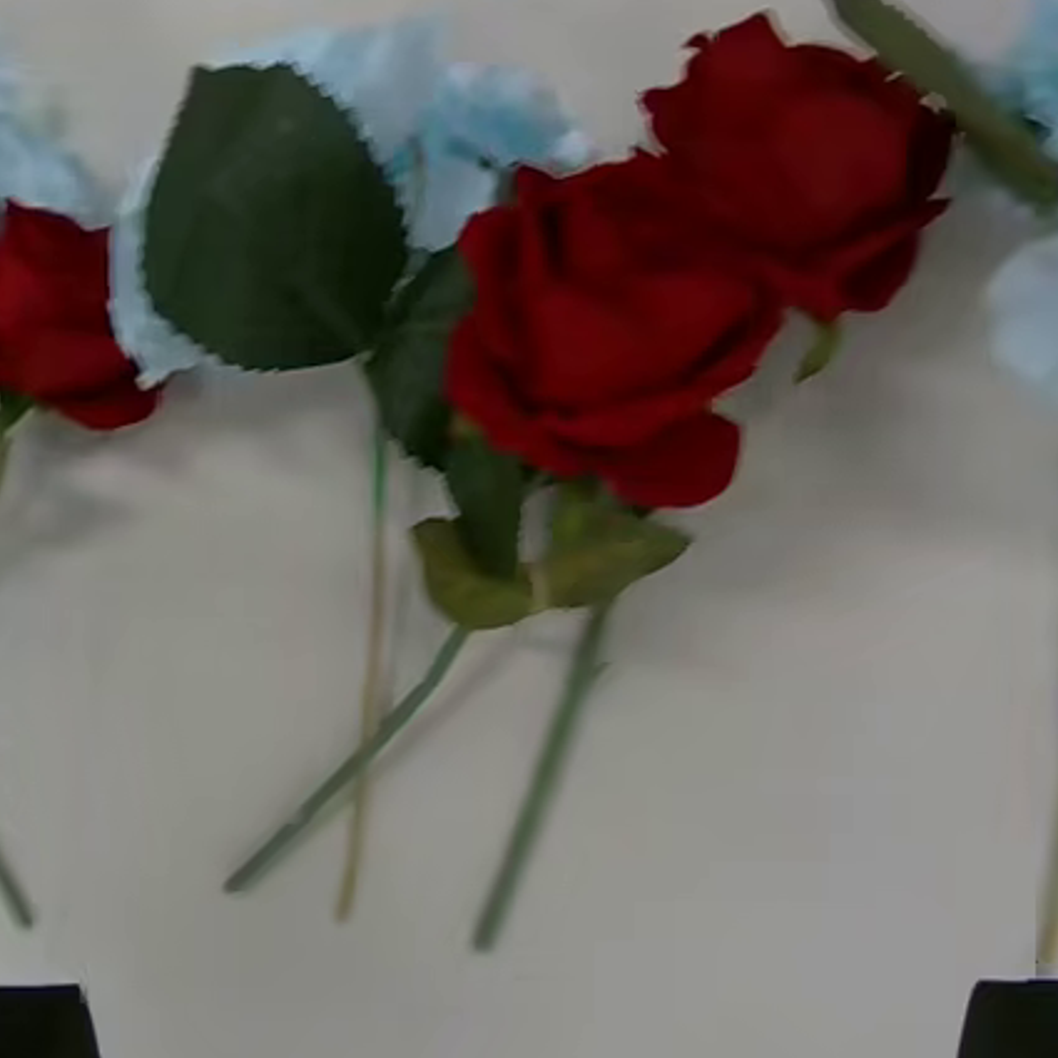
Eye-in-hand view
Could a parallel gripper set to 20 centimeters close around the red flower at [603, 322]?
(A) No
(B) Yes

B

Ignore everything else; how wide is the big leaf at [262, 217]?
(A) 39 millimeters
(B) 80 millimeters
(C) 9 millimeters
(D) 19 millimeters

B

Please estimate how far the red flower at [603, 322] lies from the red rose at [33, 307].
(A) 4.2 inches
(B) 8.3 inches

B

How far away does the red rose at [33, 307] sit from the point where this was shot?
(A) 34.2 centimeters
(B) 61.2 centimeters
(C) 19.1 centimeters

A

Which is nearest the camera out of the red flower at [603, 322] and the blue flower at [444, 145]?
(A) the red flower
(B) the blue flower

A

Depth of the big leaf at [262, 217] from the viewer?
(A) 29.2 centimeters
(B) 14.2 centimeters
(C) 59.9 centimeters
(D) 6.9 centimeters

A

